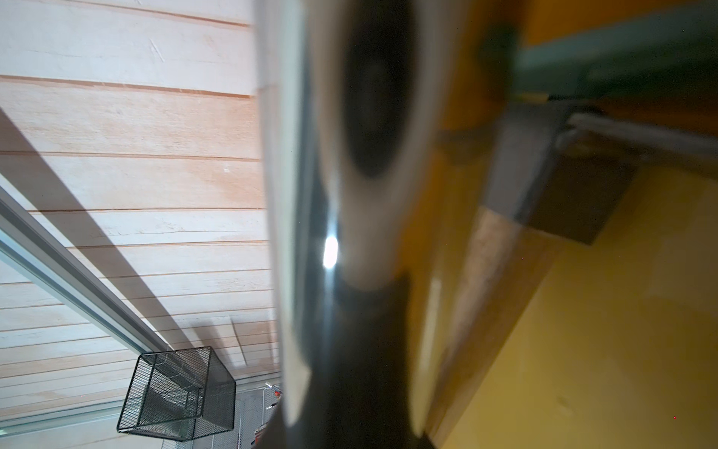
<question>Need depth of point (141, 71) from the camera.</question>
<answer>197mm or so.</answer>
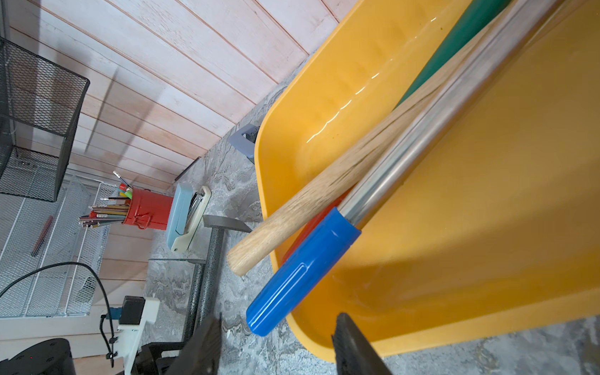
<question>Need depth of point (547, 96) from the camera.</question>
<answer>179mm or so.</answer>
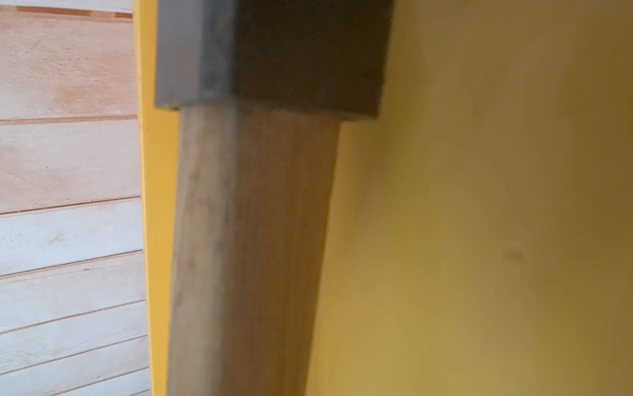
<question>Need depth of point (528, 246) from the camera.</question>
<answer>115mm or so.</answer>
